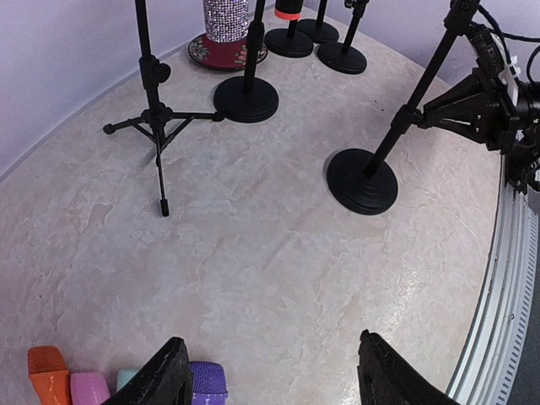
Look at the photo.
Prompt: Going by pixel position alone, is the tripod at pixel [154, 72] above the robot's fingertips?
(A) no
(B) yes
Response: (B) yes

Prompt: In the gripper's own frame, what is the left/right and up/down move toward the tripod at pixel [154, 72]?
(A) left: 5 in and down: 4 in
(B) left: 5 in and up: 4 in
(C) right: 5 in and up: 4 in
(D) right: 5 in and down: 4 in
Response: (B) left: 5 in and up: 4 in

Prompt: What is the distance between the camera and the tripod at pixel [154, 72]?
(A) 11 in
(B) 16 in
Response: (A) 11 in

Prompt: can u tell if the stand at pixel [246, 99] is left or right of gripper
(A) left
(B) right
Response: (A) left

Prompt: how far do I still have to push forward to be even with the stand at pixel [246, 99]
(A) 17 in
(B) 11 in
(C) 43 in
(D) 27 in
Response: (A) 17 in

